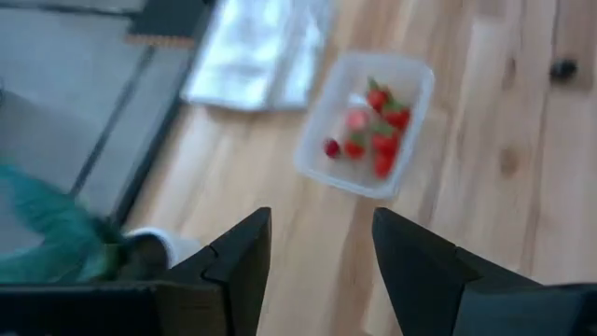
<question>Tell me which way, left or right, the TCP should go for the dark round berry located at (564, 68).</question>
<answer>right</answer>
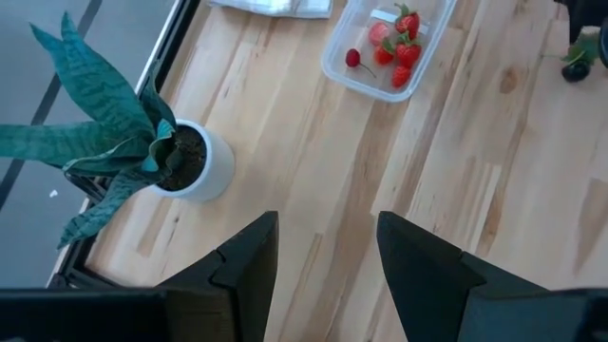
<question>Tell me which way, left or right, the TCP should go for the dark cherry.</question>
<answer>right</answer>
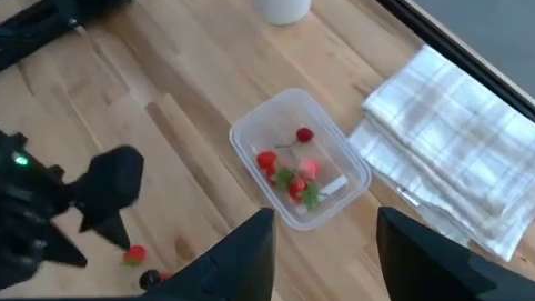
<question>Tell me which way, left or right, the TCP should go for the red strawberry located at (138, 258).</question>
<answer>left</answer>
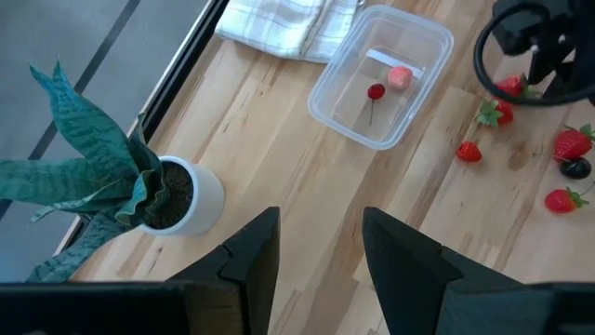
<question>Tell me which way, left or right, the TCP should go for the white towel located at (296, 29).</question>
<answer>left</answer>
